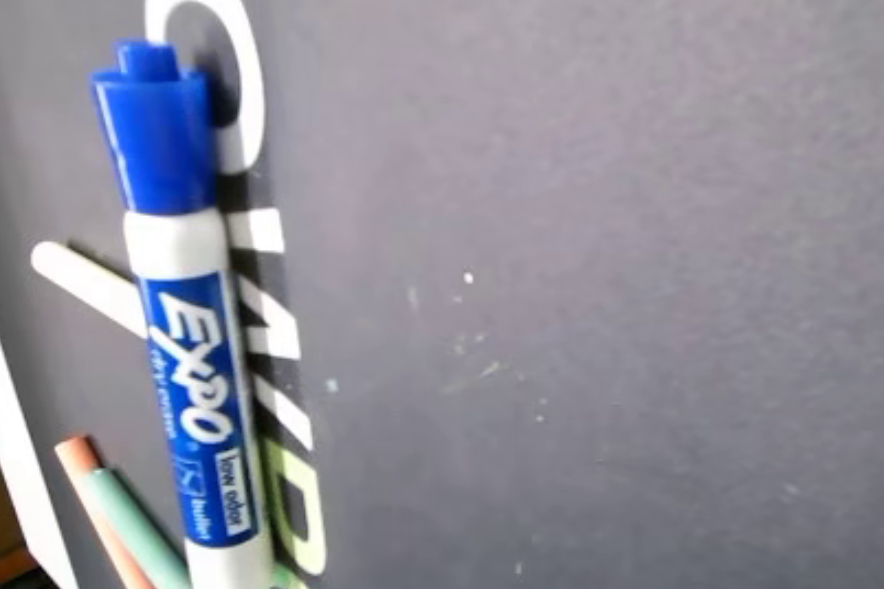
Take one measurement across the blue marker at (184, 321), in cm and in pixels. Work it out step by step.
Actual size ≈ 1.6 cm
Opposite edges: (148, 329), (236, 311)
Apparent size = sqrt((236 - 148)^2 + (329 - 311)^2) = 90 px
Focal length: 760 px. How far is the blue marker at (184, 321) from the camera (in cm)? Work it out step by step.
Depth = focal length * actual size / apparent size = 760 * 1.6 / 90 = 13.5 cm
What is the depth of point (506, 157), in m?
0.10
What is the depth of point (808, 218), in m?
0.07
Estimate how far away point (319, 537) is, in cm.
16.8
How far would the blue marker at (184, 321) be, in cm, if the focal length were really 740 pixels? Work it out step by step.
Depth = focal length * actual size / apparent size = 740 * 1.6 / 90 = 13.2 cm
